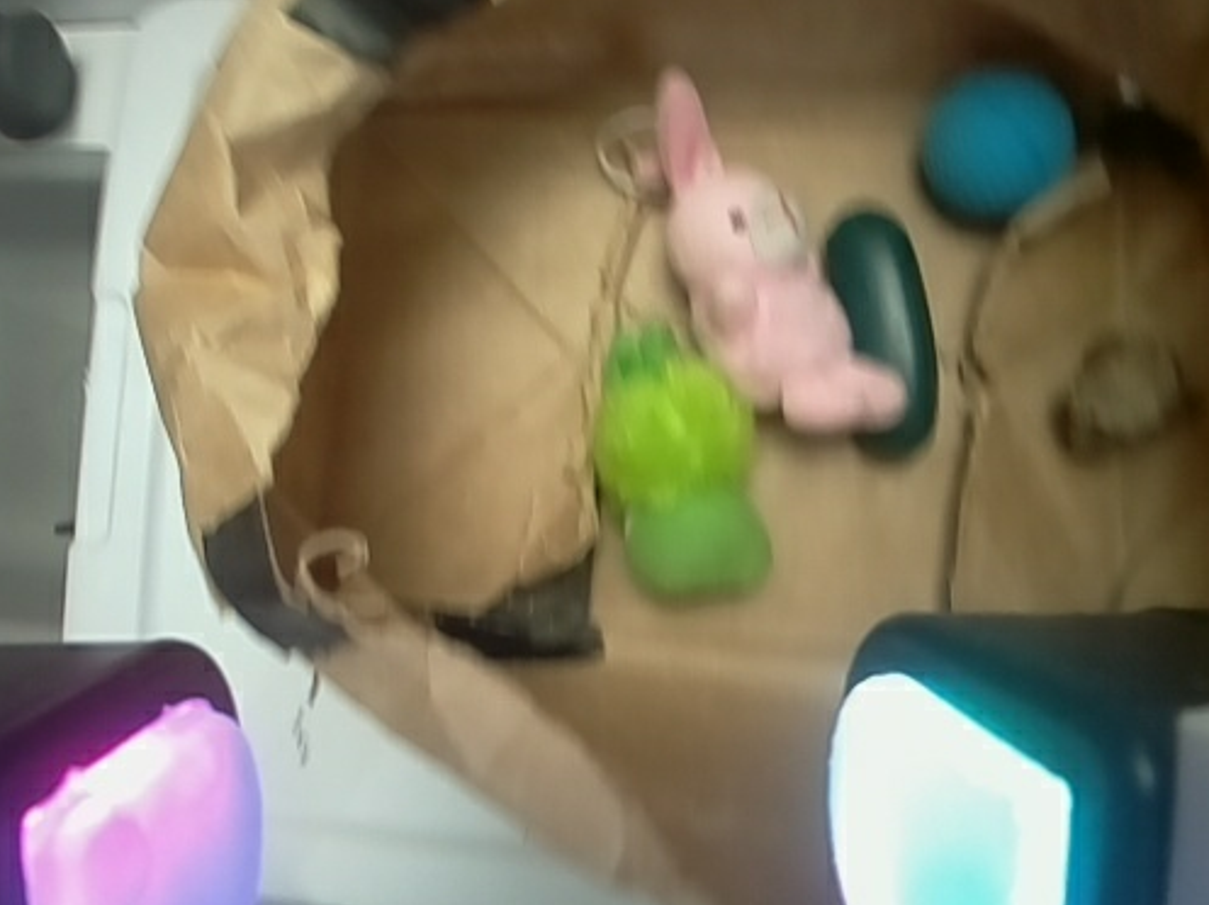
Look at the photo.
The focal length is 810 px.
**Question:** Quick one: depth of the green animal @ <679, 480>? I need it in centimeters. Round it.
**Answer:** 20 cm

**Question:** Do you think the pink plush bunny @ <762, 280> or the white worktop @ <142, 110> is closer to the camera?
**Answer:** the pink plush bunny

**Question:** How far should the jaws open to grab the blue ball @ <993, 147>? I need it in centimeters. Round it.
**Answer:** 4 cm

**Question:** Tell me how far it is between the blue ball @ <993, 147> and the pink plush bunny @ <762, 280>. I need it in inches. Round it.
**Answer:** 3 in

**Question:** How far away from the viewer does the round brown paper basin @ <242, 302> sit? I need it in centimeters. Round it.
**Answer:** 15 cm

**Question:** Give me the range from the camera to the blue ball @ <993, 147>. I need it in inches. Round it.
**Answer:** 8 in

